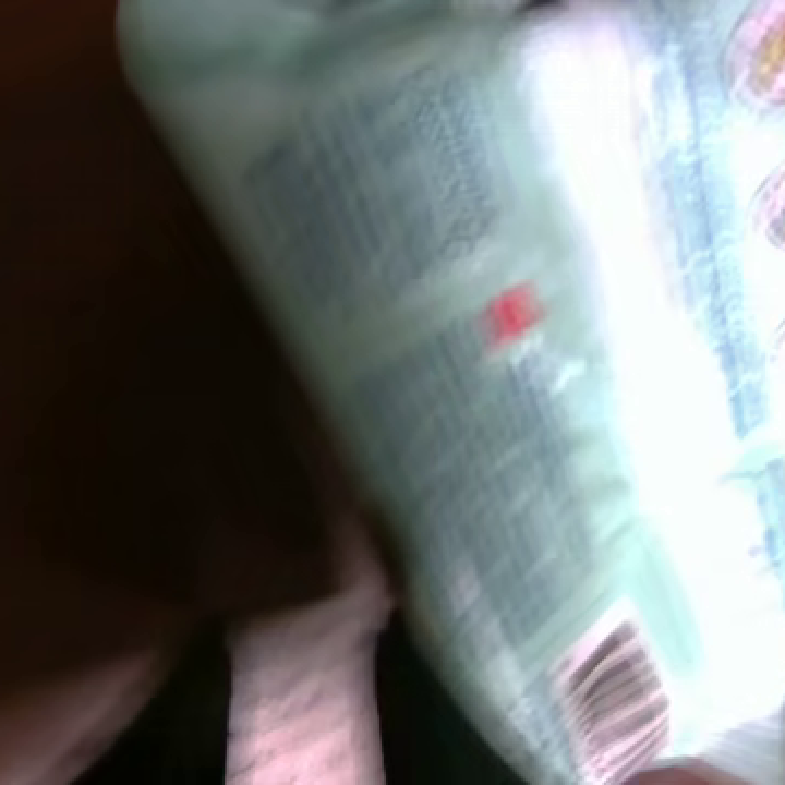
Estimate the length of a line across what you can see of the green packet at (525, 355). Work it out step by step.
Real size ≈ 5.4 cm
Endpoints: (342, 449), (744, 244)
Apparent size = √((744 − 342)² + (449 − 244)²) = 451 px
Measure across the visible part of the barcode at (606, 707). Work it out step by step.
Real size ≈ 1.3 cm
Endpoints: (570, 721), (660, 688)
Apparent size = √((660 − 570)² + (721 − 688)²) = 96 px
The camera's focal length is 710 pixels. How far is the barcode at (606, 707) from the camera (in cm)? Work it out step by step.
Depth = focal length × real size ÷ apparent size = 710 × 1.3 ÷ 96 = 9.6 cm
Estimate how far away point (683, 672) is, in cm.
9.3
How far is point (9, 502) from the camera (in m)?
0.094
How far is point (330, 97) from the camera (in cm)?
7.2
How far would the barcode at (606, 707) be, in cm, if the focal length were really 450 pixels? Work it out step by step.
Depth = focal length × real size ÷ apparent size = 450 × 1.3 ÷ 96 = 6.1 cm
